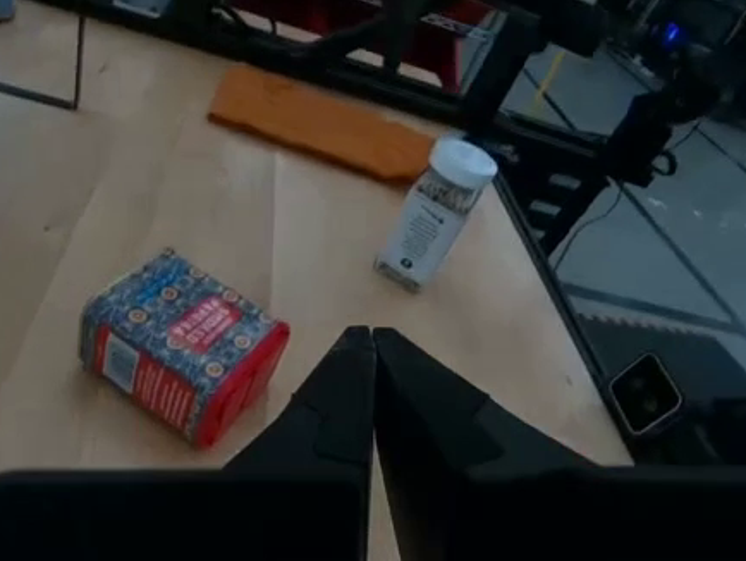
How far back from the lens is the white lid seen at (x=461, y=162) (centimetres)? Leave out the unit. 36.0
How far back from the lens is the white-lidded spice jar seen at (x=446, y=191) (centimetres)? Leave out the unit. 37.1
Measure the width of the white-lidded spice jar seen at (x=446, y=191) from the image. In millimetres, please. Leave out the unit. 42
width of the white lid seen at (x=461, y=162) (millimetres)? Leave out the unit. 43
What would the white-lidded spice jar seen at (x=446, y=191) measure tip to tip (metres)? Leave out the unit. 0.110
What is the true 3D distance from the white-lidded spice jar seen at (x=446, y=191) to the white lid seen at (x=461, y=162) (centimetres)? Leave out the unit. 2.2
